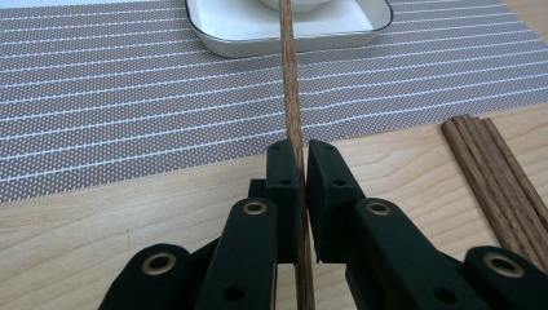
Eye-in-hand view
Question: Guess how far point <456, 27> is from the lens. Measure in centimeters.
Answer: 24.1

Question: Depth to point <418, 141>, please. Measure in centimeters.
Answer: 17.5

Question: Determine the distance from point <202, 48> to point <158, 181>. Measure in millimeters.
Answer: 102

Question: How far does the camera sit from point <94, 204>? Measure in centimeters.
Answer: 13.4

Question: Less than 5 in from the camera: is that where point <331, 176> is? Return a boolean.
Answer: true

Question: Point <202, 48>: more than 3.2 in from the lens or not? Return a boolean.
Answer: true

